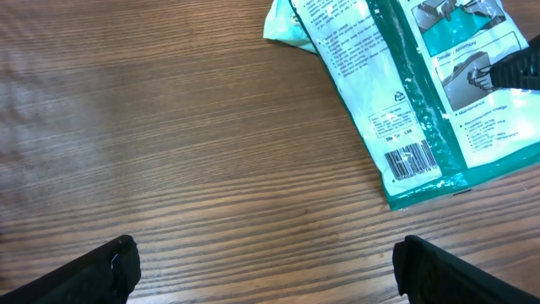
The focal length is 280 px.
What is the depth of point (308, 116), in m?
0.268
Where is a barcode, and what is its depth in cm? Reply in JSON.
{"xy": [412, 159], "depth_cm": 23.6}
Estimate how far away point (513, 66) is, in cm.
18.8
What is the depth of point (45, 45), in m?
0.238
